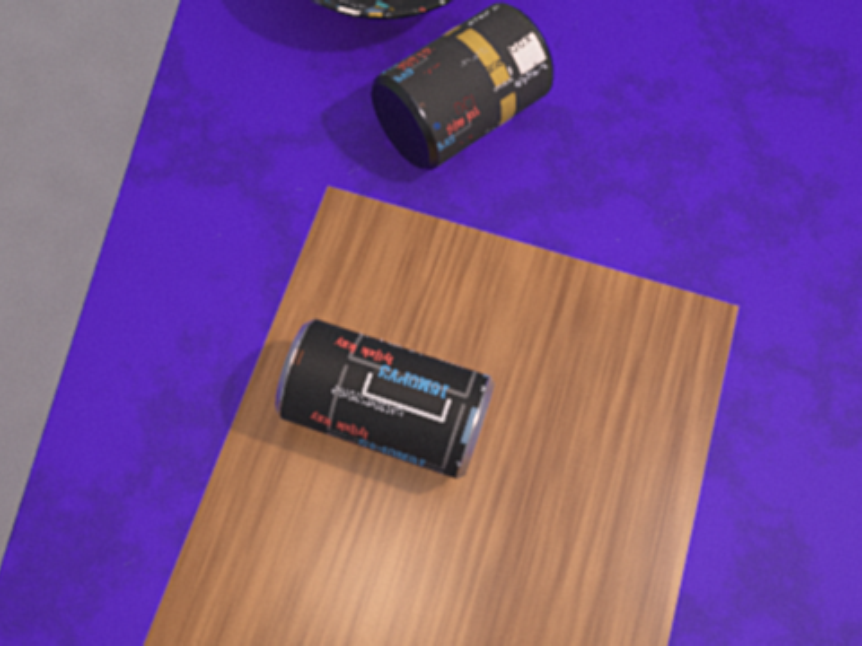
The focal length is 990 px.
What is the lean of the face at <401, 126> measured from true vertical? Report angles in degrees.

0 degrees.

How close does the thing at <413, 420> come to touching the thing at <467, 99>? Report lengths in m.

0.134 m.

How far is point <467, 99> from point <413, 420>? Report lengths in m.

0.222 m.

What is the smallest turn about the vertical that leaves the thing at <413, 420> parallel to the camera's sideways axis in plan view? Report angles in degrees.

18 degrees.

